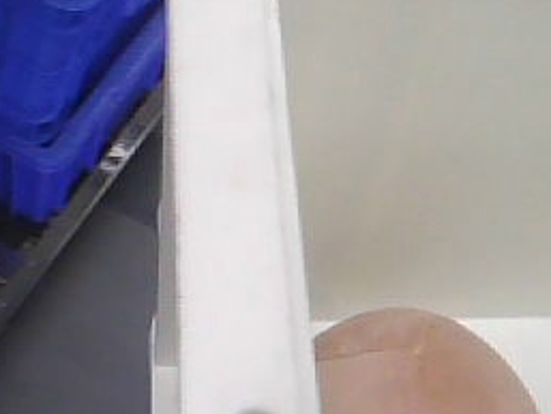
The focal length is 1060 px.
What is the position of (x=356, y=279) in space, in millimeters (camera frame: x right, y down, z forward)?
(27, 24, 345)

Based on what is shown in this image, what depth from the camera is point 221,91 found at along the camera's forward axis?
0.14 metres

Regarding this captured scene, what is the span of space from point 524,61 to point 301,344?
16.1cm

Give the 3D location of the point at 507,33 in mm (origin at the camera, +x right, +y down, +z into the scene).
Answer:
(54, -40, 251)

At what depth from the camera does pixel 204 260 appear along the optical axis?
0.12 meters

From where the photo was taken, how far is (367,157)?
0.941 feet

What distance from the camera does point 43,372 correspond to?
1.17 m

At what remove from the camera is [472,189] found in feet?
1.00

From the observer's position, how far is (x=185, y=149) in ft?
0.45

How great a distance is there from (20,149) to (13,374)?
12.78 inches

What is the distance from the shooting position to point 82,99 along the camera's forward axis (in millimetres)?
970

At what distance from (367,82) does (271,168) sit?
13.2 cm

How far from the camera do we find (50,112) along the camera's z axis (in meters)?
0.94

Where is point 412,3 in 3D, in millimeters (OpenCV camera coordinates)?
(31, -45, 240)

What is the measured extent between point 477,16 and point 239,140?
0.12 m

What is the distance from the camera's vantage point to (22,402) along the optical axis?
45.24 inches

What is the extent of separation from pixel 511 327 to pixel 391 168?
110mm
